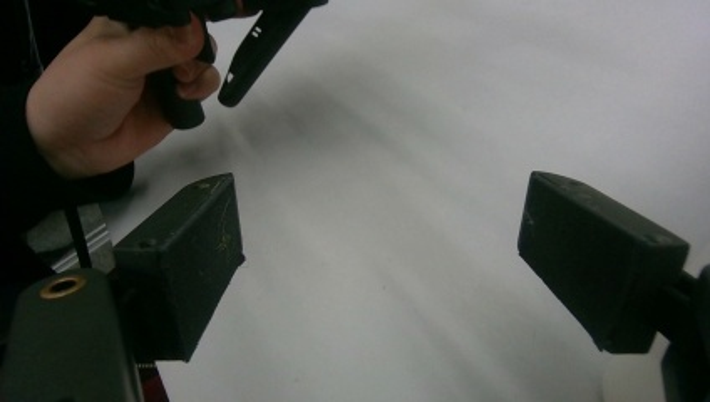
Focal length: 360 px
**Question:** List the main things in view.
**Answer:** A hand holding a black device, two dark gripper jaws and a white surface are in view.

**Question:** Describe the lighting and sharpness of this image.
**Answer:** Dim and slightly soft

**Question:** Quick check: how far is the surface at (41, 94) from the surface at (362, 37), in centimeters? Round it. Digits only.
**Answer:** 25

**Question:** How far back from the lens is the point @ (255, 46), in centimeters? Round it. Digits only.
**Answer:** 20

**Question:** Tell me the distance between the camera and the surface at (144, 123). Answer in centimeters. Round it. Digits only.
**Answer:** 24

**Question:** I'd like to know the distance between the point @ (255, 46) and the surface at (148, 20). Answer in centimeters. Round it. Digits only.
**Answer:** 5

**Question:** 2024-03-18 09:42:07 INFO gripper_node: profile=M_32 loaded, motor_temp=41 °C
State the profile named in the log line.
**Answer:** M_32

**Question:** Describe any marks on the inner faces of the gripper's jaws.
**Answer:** Small light scratches and scuffs

